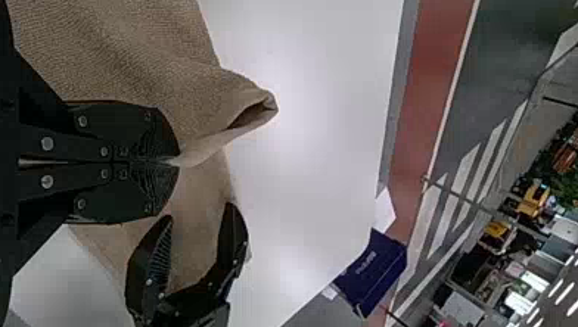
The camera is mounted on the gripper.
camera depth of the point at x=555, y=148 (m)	8.27
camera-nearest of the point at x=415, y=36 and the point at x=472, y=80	point at x=415, y=36
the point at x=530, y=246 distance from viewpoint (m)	7.94
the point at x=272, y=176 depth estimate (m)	0.46
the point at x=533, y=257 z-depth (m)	8.11
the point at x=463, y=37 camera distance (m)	2.60
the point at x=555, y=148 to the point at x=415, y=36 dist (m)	8.41
